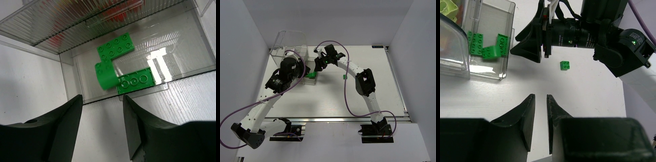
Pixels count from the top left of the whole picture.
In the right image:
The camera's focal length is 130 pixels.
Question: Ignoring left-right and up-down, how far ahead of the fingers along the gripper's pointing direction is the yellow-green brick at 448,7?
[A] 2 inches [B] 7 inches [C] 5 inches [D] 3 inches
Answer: B

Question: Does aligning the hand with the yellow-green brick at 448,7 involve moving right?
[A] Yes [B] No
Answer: B

